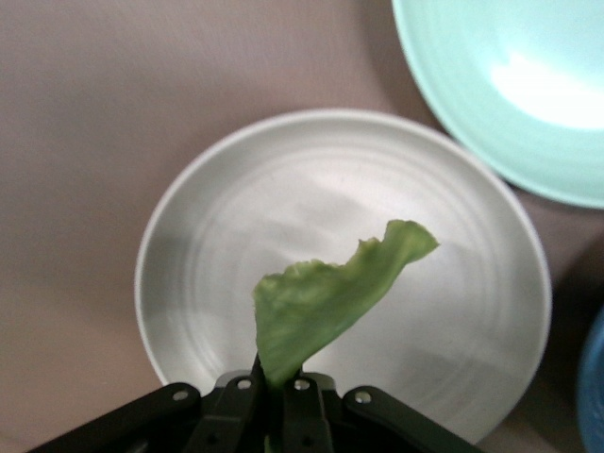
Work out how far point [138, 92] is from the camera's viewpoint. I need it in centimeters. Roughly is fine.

18 cm

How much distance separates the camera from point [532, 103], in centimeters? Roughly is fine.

16 cm

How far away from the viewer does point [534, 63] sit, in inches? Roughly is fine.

6 in

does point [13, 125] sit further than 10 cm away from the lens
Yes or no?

Yes

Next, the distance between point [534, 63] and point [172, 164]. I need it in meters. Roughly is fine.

0.17 m

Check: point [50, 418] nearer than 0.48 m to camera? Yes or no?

Yes

